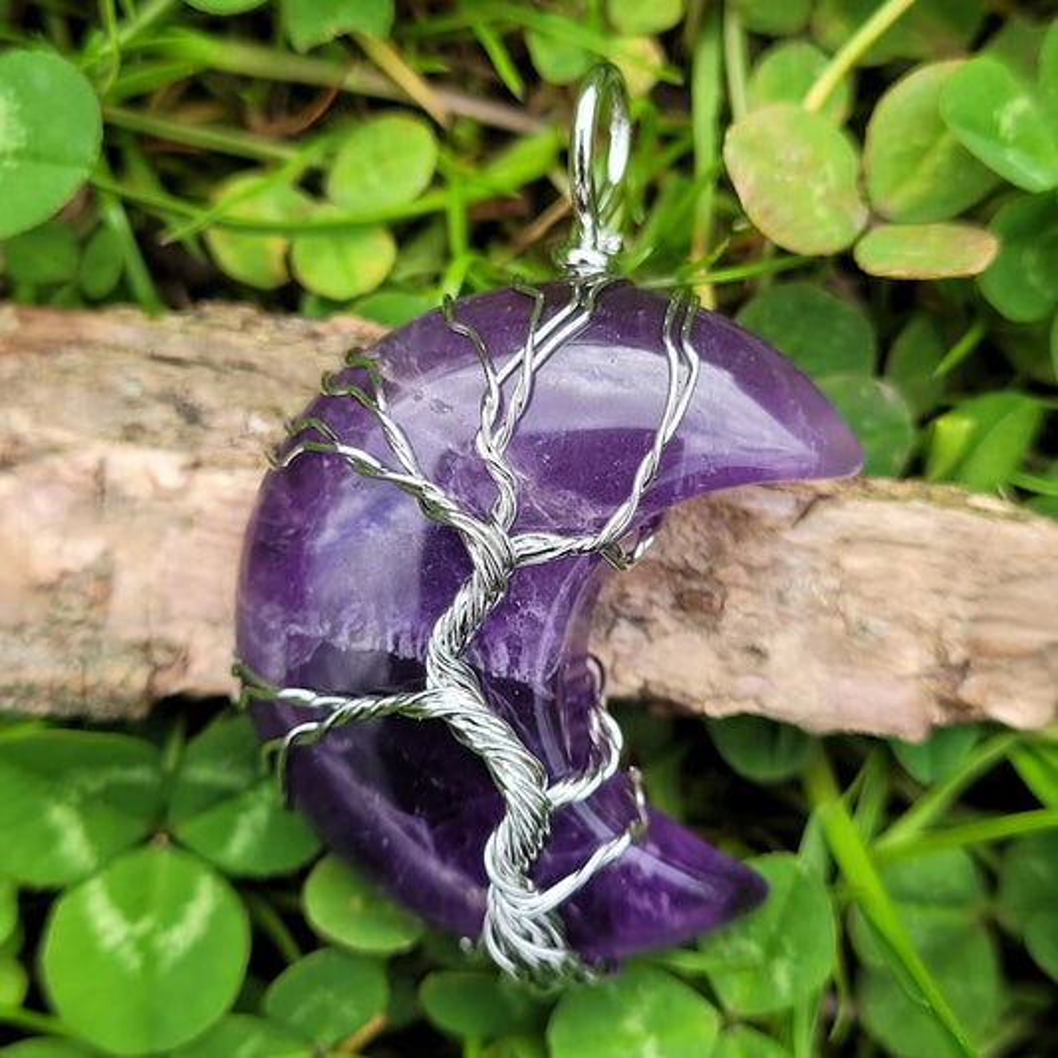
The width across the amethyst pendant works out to 4 cm.
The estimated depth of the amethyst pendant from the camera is 11 cm.
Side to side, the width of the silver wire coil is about 2 cm.
